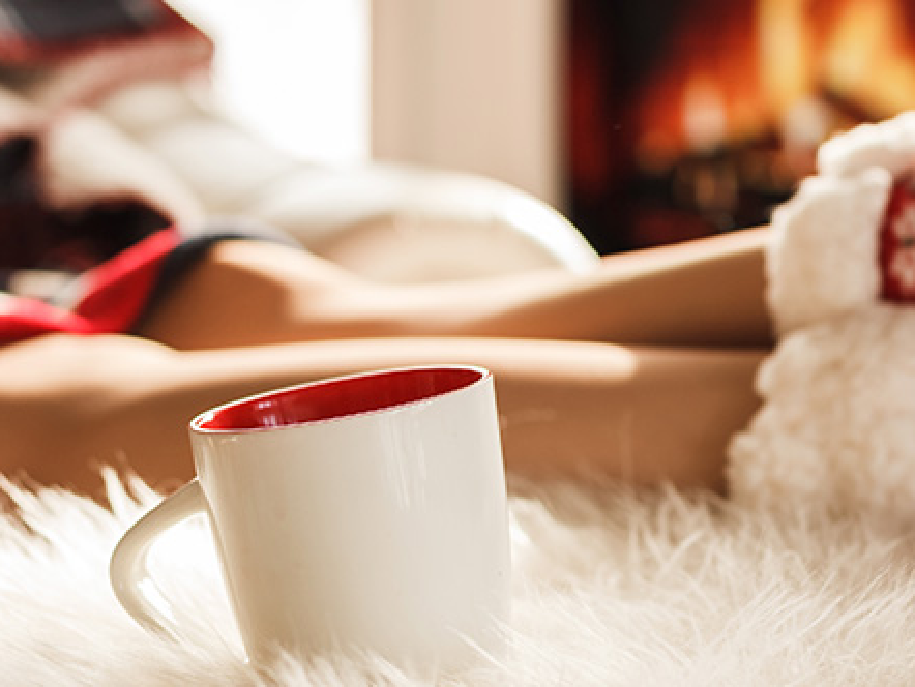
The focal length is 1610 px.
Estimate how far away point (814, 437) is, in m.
0.612
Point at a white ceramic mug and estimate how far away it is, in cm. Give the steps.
Position in the image: (346, 518)
Endpoints: (119, 545), (504, 505)
Size in pixels = sqrt((504 - 119)^2 + (545 - 505)^2) = 387 px
Physical size ≈ 10.4 cm
Distance = focal length * physical size / size in pixels = 1610 * 10.4 / 387 = 43.3 cm
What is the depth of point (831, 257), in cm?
66.3
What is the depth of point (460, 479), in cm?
43.6
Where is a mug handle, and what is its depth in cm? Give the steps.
Position in the image: (139, 559)
Endpoints: (133, 621), (191, 479)
Size in pixels = sqrt((191 - 133)^2 + (621 - 479)^2) = 153 px
Physical size ≈ 4.3 cm
Distance = focal length * physical size / size in pixels = 1610 * 4.3 / 153 = 45.2 cm
